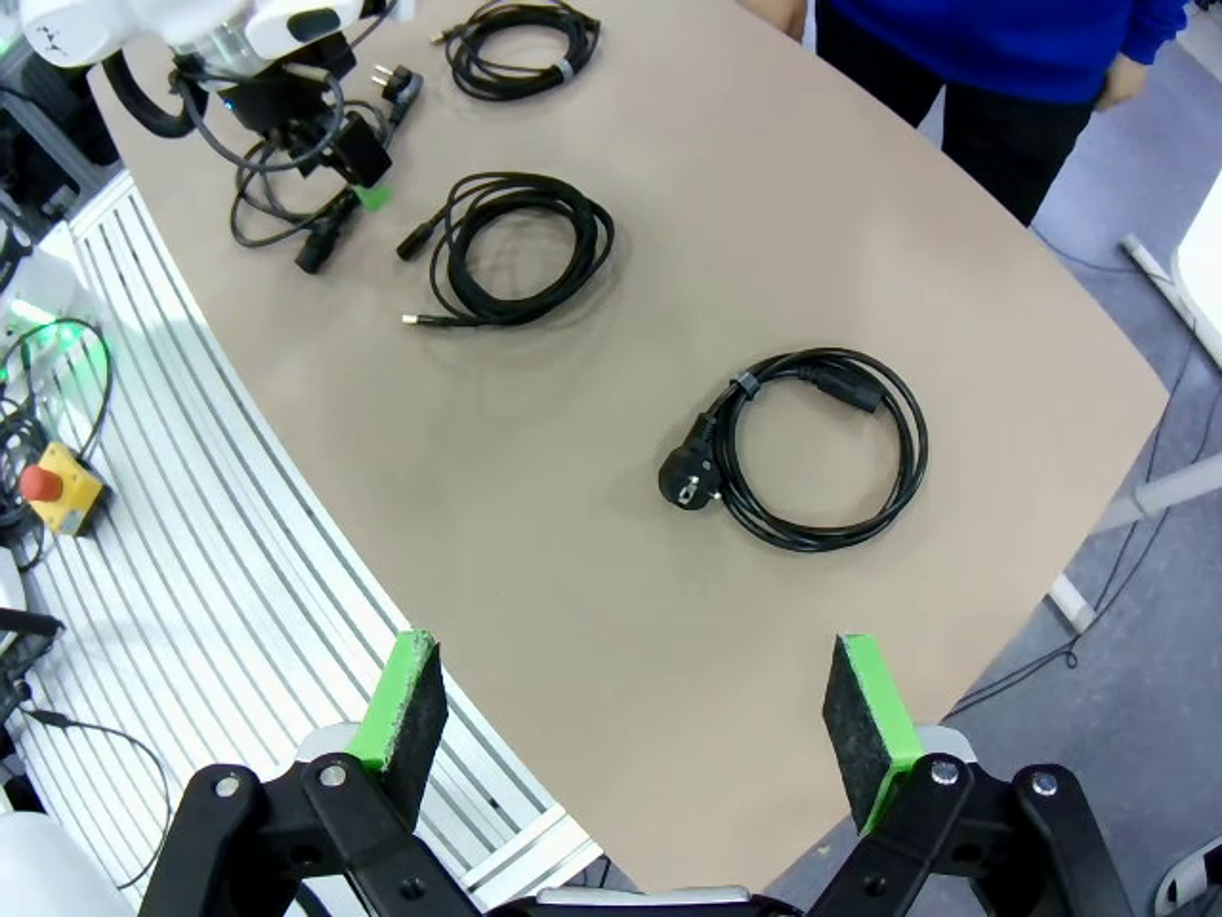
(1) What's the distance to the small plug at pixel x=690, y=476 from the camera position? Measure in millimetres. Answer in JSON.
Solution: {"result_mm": 435}
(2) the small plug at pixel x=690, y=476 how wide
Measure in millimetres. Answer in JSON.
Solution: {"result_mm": 33}
